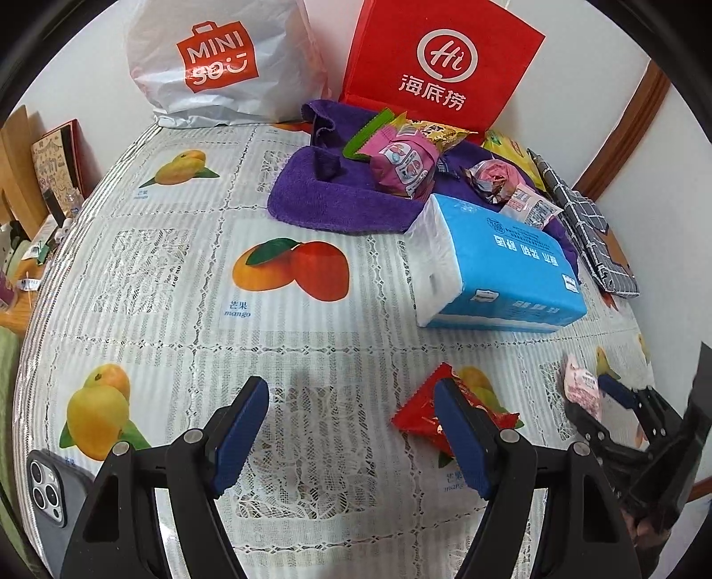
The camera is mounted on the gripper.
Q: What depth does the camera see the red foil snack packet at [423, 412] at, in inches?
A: 5.8 inches
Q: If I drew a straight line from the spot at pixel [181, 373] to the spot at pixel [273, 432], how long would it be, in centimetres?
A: 6.4 centimetres
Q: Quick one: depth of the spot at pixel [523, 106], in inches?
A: 14.2 inches
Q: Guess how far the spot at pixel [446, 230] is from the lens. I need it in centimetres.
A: 16.3 centimetres
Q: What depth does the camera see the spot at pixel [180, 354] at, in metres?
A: 0.139 metres
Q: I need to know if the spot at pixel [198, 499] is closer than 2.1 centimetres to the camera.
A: no
